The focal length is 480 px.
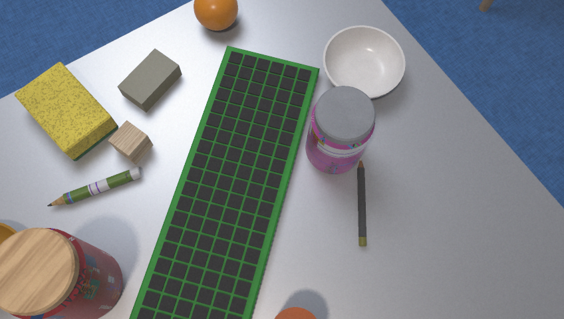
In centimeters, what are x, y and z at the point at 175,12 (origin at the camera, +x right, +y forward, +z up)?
(-15.2, 68.5, 20.9)

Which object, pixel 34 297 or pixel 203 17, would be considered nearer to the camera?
pixel 34 297

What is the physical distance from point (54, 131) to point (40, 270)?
21.7cm

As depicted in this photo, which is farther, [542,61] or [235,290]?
[542,61]

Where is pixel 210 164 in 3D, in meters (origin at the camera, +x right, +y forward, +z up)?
(-0.088, 0.591, -0.006)

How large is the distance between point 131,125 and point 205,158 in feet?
0.323

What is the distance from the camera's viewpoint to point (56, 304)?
41.8cm

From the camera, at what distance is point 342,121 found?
51.1cm

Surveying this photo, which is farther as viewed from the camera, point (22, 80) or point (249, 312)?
point (22, 80)

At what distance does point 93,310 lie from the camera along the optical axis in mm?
495

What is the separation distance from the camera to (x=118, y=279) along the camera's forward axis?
1.753 feet

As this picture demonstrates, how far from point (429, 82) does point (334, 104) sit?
208mm

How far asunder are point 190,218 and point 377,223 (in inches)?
8.90

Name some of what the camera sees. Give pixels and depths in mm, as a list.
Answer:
- sponge (66, 111): 589 mm
- block (131, 142): 580 mm
- jar (56, 276): 418 mm

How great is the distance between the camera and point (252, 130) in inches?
23.93

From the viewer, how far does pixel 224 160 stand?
596 millimetres

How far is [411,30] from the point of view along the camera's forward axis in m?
1.410

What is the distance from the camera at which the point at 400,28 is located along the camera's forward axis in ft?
2.251
